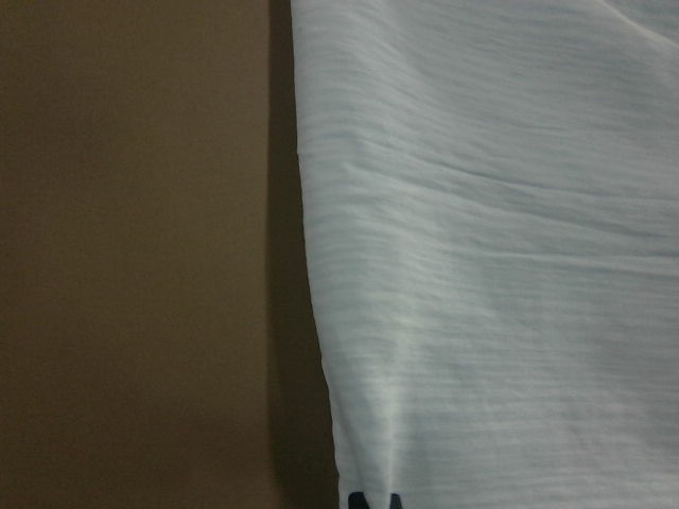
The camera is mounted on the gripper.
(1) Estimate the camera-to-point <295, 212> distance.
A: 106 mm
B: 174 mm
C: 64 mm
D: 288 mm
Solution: B
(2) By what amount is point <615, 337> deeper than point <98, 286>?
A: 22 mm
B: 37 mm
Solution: B
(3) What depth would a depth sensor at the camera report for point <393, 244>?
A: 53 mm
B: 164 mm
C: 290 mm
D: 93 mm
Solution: B
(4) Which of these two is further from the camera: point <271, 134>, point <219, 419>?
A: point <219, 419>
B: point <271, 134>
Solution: B
